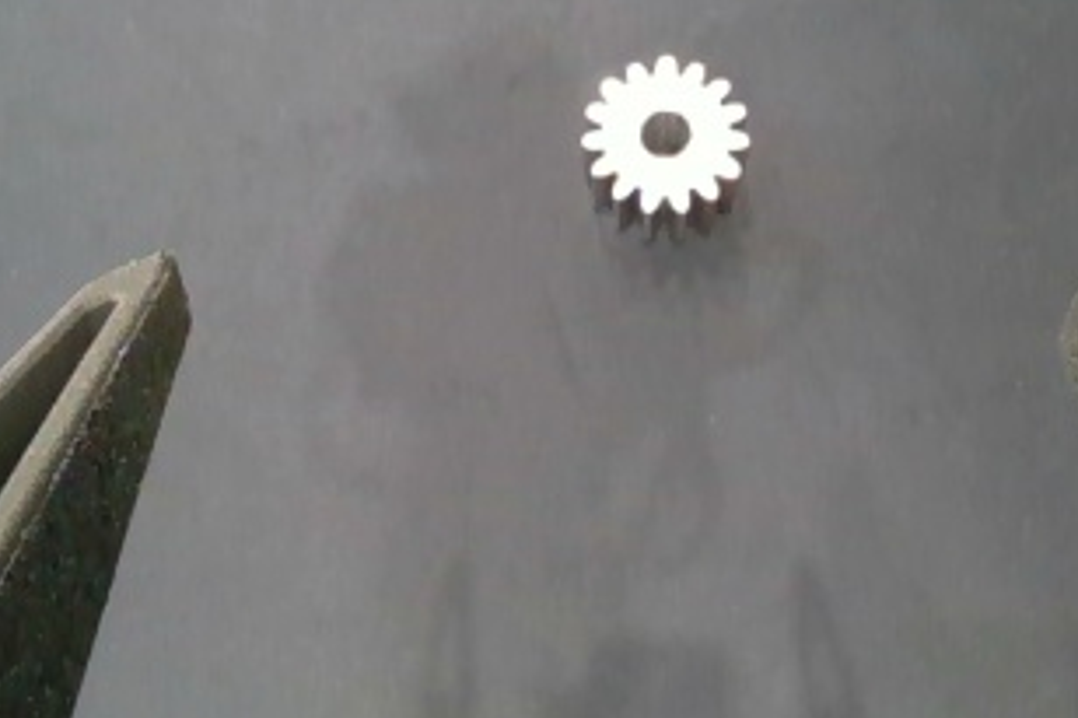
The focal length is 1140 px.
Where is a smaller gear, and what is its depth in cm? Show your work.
Location: (666, 145)
Edge pixels: (647, 221), (682, 67)
Size in the image = sqrt((682 - 647)^2 + (221 - 67)^2) = 158 px
Physical size: about 5.0 cm
Distance from the camera = focal length * physical size / size in the image = 1140 * 5.0 / 158 = 36.1 cm
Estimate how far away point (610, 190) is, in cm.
35.8
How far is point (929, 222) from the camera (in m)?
0.369
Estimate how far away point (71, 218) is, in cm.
39.1
